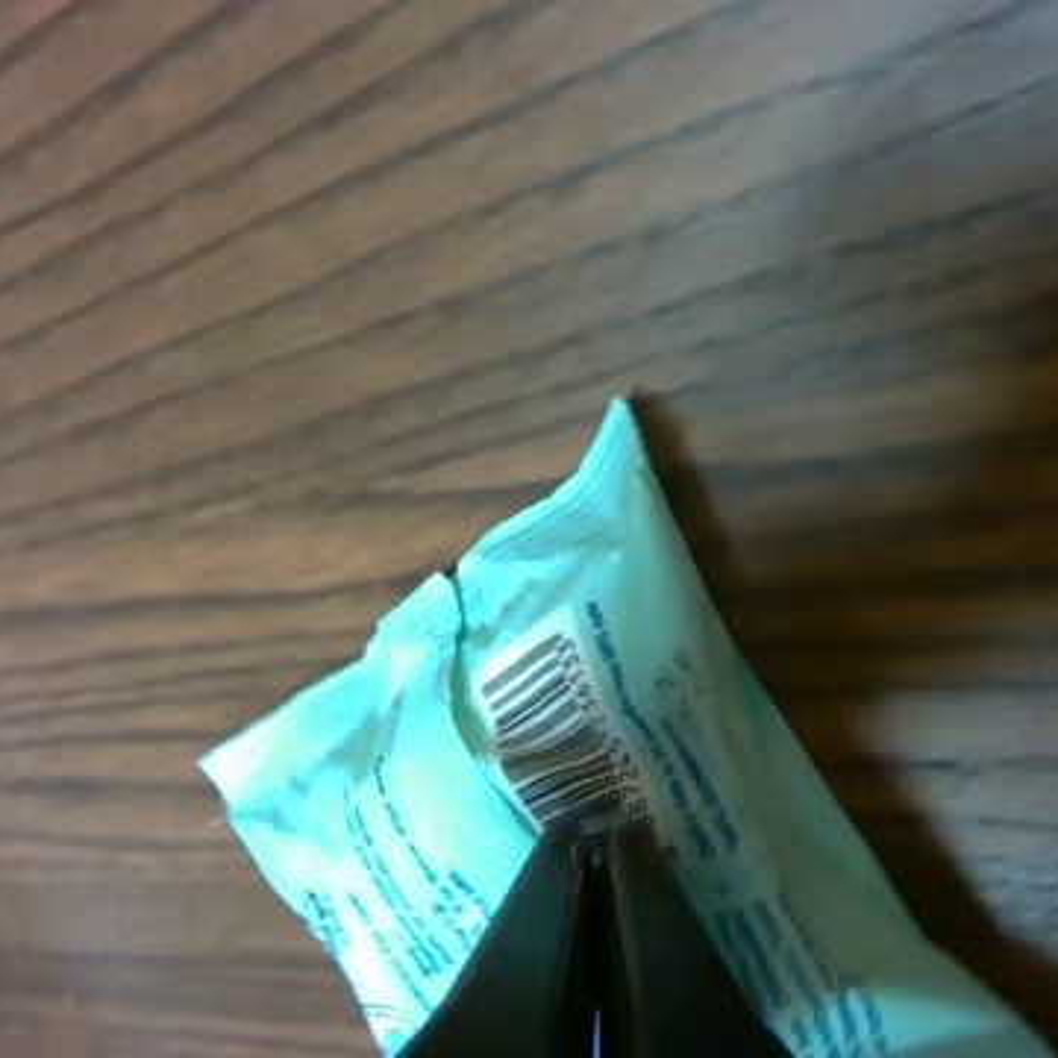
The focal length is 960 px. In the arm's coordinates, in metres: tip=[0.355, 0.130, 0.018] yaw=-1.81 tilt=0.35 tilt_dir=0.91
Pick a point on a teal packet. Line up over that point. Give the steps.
Teal packet: pixel (548, 695)
Spot straight below the gripper: (659, 749)
Gap right in the picture: about -0.009 m
Gap up in the picture: about 0.014 m
Picture right, in the arm's axes = (cos(yaw), sin(yaw)) = (cos(-1.81), sin(-1.81)) = (-0.237, -0.972)
Picture up, in the arm's axes = (-sin(yaw), cos(yaw)) = (0.972, -0.237)
Move = gap right * picture right + gap up * picture up = -0.009 * (-0.237, -0.972) + 0.014 * (0.972, -0.237) = (0.016, 0.005) m
New position = tip + move = (0.355, 0.130) + (0.016, 0.005) = (0.371, 0.135) m
Distance to move = sqrt(0.016^2 + 0.005^2) = 0.017 m
Lined up before moving (within 0.02 m)? 0.017 < 0.02, so yes
